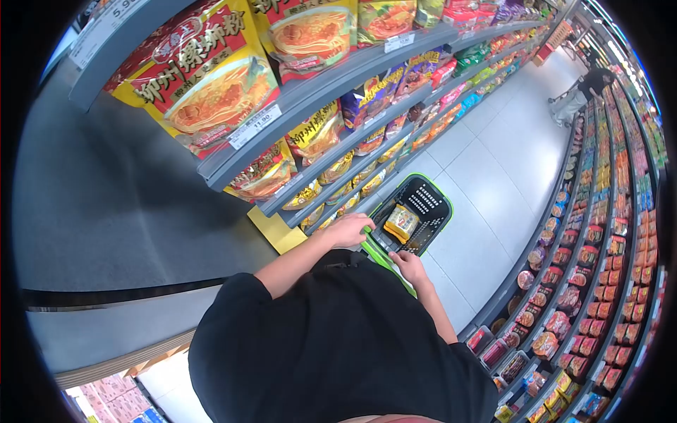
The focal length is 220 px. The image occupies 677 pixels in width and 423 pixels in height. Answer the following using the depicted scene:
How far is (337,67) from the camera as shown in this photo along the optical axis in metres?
0.350

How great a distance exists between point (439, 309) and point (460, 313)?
4.341ft

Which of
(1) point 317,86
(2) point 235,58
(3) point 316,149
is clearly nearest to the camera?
(2) point 235,58

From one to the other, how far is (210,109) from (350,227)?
0.439 metres

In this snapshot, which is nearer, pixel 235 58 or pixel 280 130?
pixel 235 58

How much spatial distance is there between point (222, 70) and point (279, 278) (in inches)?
16.27

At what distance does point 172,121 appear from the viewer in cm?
21.4

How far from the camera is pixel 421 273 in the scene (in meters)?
0.609

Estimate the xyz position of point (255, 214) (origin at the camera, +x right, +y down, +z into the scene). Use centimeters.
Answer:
(-48.1, -0.5, 112.3)

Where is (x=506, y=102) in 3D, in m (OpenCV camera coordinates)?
(2.031, -1.408, 1.846)

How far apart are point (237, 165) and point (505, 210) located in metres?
2.208

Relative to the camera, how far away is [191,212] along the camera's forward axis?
65.5cm

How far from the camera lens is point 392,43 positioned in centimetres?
35.2

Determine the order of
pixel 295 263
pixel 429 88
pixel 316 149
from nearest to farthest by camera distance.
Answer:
pixel 295 263
pixel 316 149
pixel 429 88

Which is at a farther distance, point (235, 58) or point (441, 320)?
point (441, 320)

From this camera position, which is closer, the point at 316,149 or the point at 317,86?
the point at 317,86

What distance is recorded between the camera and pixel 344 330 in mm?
247

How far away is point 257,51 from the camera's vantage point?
236 millimetres

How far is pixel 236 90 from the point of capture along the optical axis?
9.91 inches

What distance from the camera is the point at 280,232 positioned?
3.784 feet

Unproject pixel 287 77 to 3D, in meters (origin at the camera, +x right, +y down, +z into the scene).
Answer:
(-0.109, -0.268, 0.349)

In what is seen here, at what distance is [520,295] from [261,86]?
2.246m

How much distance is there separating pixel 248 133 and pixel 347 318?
1.091ft
